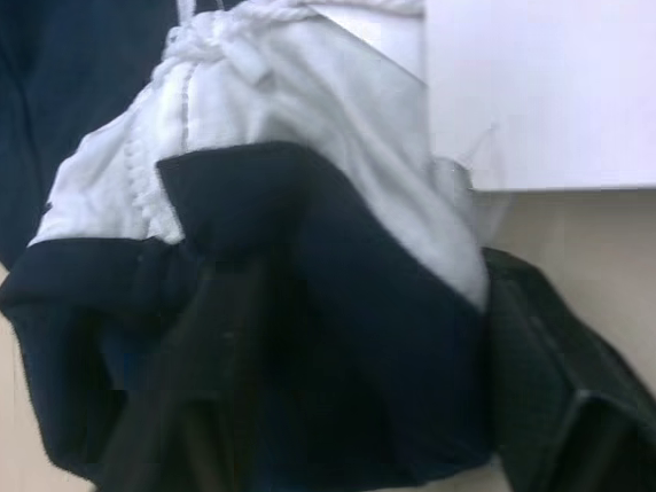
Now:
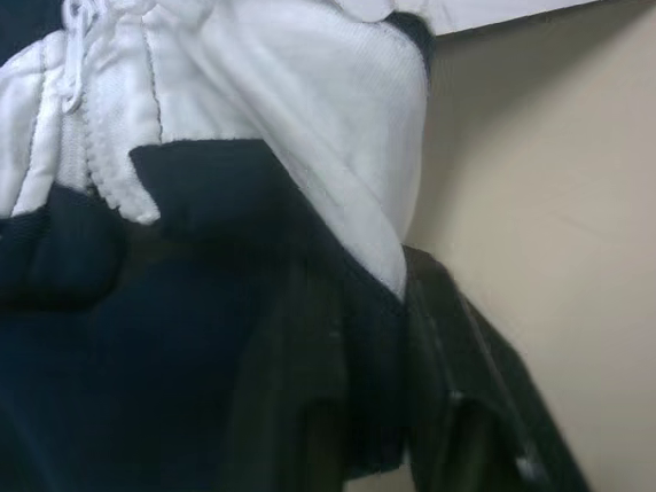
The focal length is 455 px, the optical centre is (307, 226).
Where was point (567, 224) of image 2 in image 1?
out of view
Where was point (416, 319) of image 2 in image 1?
on the gripper
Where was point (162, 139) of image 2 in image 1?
moved
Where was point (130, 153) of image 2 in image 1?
moved
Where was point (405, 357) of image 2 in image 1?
on the gripper
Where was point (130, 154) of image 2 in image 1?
moved
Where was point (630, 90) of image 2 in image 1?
out of view
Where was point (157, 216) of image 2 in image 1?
moved
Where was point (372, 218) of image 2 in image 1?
moved
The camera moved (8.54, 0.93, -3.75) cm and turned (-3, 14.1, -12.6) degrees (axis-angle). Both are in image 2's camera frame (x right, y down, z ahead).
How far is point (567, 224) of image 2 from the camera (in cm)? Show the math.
Same point in image 1: out of view, so can't triangulate
Depth by eye ≈ 9.5 cm
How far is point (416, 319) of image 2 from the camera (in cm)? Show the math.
Same point in image 1: it moves with the camera, so can't triangulate
Depth by eye ≈ 6.9 cm
